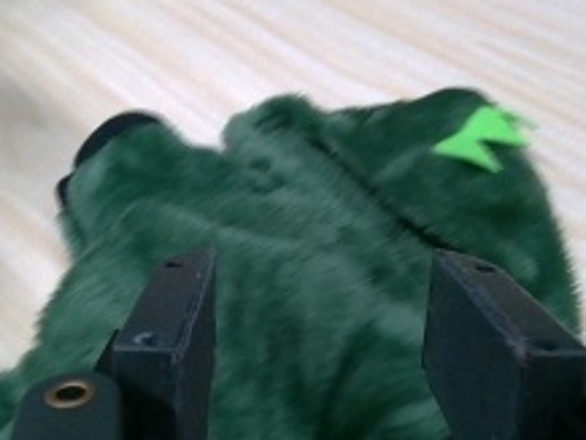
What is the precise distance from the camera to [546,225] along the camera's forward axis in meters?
0.191

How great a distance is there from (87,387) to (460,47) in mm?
248

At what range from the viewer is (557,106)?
250 millimetres

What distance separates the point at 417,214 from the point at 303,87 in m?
0.101

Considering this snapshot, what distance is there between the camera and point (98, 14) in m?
0.292

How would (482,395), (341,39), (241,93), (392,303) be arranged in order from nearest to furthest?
(482,395) → (392,303) → (241,93) → (341,39)

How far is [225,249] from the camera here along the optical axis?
0.151 metres

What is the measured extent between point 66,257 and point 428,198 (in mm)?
128

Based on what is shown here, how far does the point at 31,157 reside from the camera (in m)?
0.238

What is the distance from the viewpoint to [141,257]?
0.513 ft

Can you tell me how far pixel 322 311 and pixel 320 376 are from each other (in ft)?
0.050

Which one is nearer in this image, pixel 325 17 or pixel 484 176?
pixel 484 176

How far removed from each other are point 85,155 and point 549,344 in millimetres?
158

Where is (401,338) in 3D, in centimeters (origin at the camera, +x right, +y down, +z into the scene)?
(2.5, 2.8, 13.8)

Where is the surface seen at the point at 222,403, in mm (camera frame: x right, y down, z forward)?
(-17, 46, 143)

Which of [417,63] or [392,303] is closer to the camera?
[392,303]

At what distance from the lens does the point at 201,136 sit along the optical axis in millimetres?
243

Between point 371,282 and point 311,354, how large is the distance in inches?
1.02

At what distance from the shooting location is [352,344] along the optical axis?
13.8cm

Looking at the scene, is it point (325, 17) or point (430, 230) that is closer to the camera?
point (430, 230)

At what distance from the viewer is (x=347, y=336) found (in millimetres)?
139

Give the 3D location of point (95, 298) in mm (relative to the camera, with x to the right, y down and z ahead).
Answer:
(-51, 20, 147)

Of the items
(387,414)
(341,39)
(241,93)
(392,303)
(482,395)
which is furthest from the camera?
(341,39)
